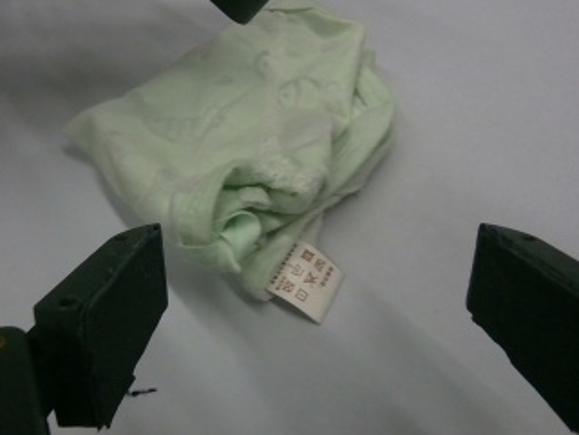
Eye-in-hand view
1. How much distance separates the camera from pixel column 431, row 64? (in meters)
0.209
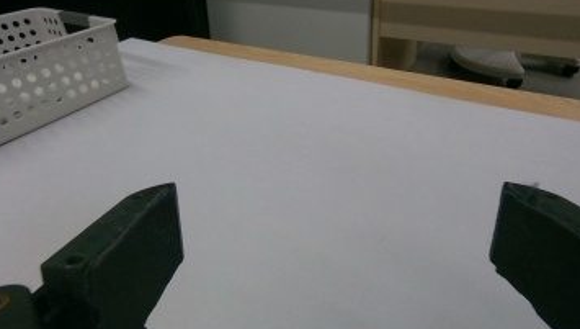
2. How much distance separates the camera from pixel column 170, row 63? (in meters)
0.545
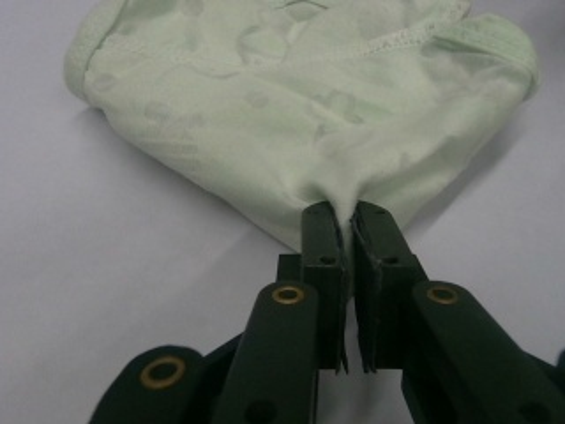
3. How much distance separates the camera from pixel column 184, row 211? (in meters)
0.124
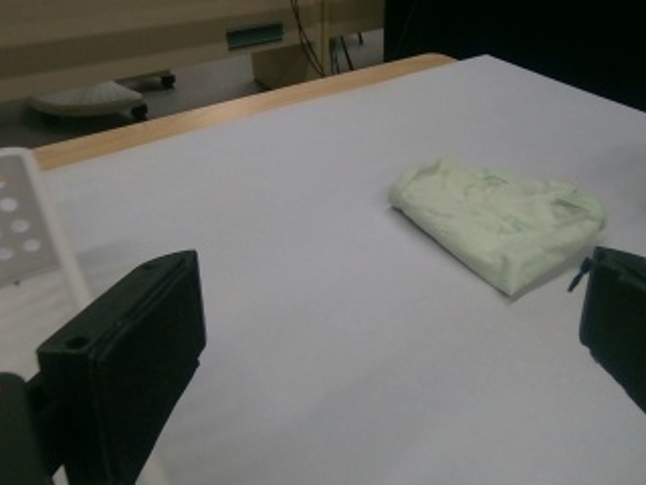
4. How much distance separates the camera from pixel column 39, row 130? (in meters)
1.721
